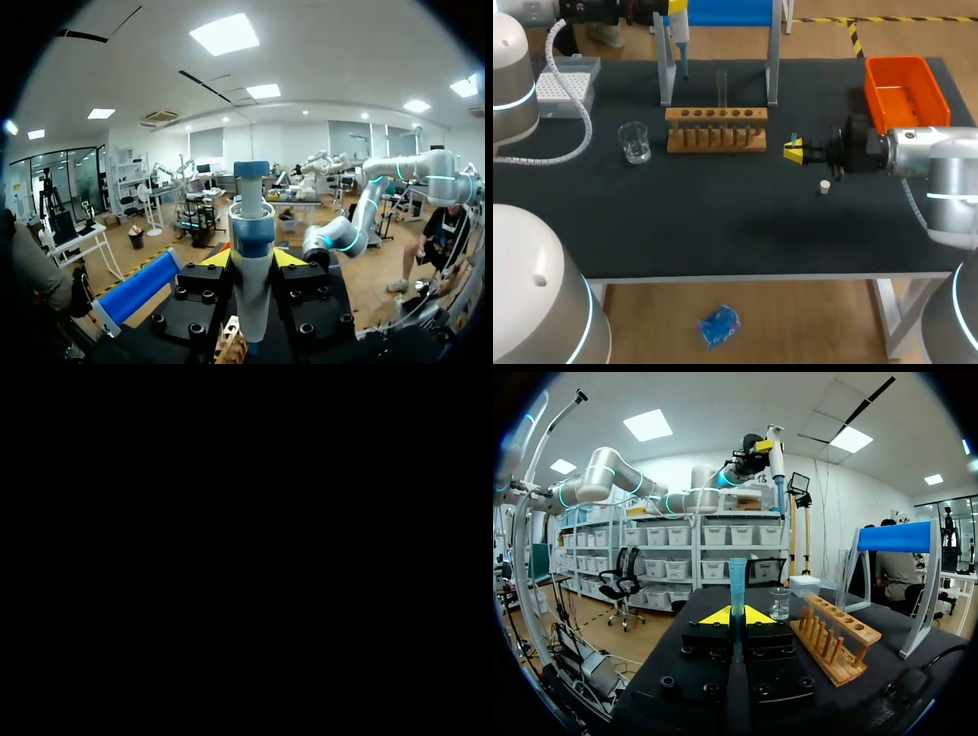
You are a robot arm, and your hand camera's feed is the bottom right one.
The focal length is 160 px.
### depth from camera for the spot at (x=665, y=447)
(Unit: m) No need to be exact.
around 2.12 m

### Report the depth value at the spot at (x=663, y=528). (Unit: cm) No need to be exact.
around 188 cm

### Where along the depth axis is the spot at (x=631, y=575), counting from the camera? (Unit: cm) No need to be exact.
around 154 cm

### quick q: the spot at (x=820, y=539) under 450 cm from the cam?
yep

